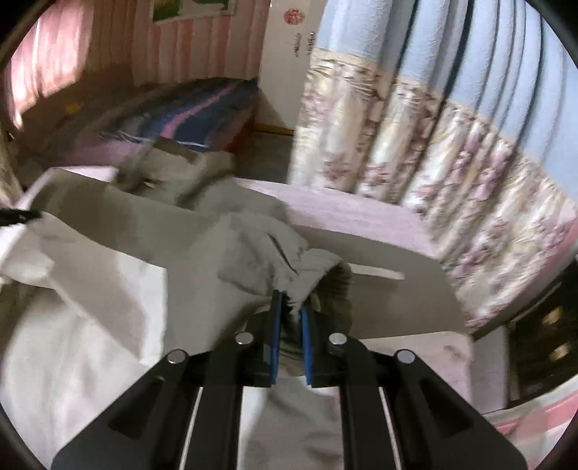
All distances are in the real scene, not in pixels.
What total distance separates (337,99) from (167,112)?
1423mm

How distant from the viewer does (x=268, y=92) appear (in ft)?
6.611

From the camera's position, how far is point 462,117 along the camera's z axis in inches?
9.78

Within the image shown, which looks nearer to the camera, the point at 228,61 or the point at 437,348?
the point at 437,348

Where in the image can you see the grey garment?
(202,231)

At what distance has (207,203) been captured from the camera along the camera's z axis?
0.271 metres

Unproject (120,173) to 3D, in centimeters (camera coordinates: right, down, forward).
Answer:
(-26.4, -10.0, 26.4)

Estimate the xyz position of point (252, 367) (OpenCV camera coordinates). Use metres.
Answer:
(-0.012, 0.044, 0.065)

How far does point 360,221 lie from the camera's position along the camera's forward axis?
341 millimetres

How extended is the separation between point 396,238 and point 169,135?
1229mm

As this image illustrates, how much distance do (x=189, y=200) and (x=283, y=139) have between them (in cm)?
223.0

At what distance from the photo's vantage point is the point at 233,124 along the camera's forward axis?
1.340 meters

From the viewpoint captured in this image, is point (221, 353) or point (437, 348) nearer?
point (221, 353)

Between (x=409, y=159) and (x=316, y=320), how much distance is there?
1.241ft

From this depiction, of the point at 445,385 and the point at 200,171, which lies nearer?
the point at 445,385

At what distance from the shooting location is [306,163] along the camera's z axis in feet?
1.421

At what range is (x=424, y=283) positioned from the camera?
0.240 meters

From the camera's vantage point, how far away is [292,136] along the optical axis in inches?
92.67
